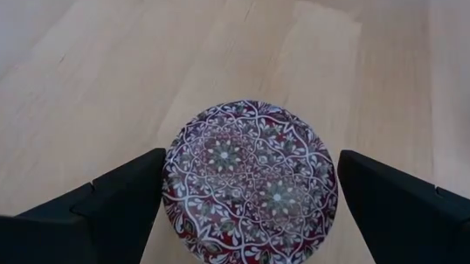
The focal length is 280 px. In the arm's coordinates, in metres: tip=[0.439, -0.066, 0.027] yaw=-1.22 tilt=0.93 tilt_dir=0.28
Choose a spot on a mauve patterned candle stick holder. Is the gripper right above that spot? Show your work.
Mauve patterned candle stick holder: pixel (248, 192)
Spot straight below the gripper: (251, 161)
Error right in the image ~ -0.003 m
Error up in the image ~ -0.014 m
Image right, in the arm's axes = (cos(yaw), sin(yaw)) = (cos(-1.22), sin(-1.22)) = (0.344, -0.939)
Image up, in the arm's axes = (-sin(yaw), cos(yaw)) = (0.939, 0.344)
Move = error right * image right + error up * image up = -0.003 * (0.344, -0.939) + (-0.014) * (0.939, 0.344) = (-0.014, -0.002) m
New position = tip + move = (0.439, -0.066) + (-0.014, -0.002) = (0.425, -0.068) m
Length of the move = sqrt((-0.014)**2 + (-0.002)**2) = 0.014 m
Lined up (within 0.02 m)? 0.014 < 0.02, so yes
